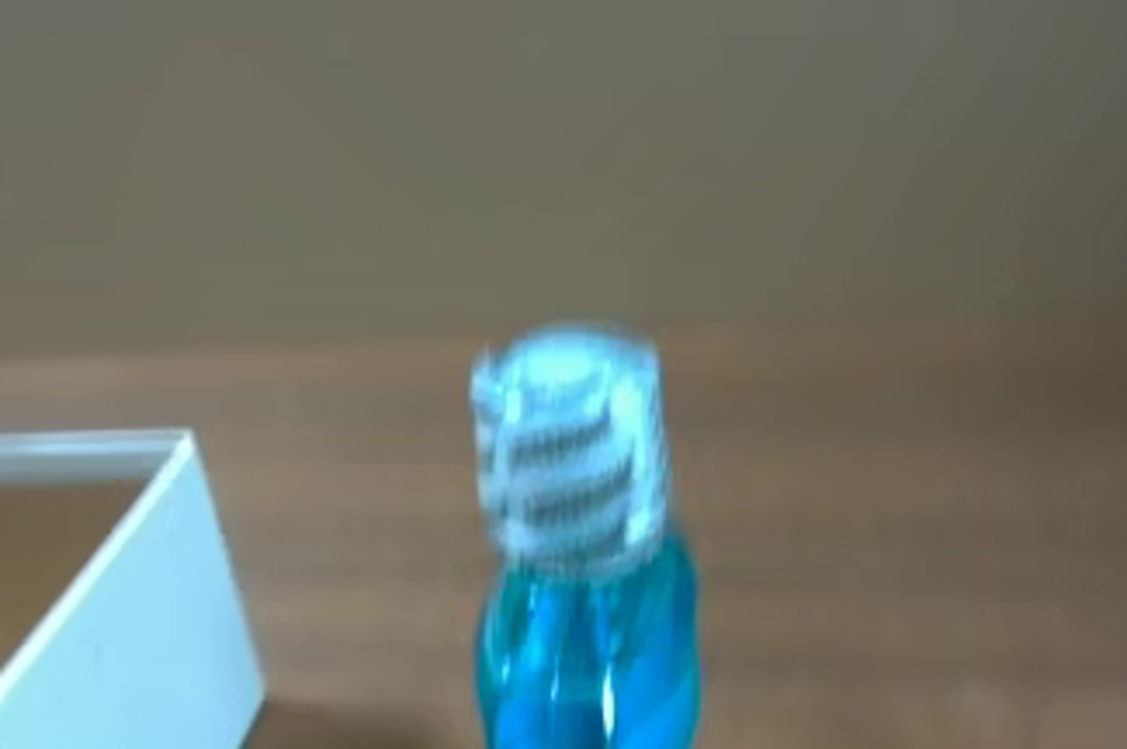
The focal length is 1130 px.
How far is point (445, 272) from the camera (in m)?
0.622
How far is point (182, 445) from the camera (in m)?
0.337
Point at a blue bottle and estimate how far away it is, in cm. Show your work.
Location: (587, 646)
Endpoints: (480, 701), (698, 689)
Size in pixels = √((698 − 480)² + (701 − 689)²) = 218 px
Real size ≈ 3.8 cm
Distance = focal length × real size / size in pixels = 1130 × 3.8 / 218 = 19.7 cm
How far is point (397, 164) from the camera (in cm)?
59.5
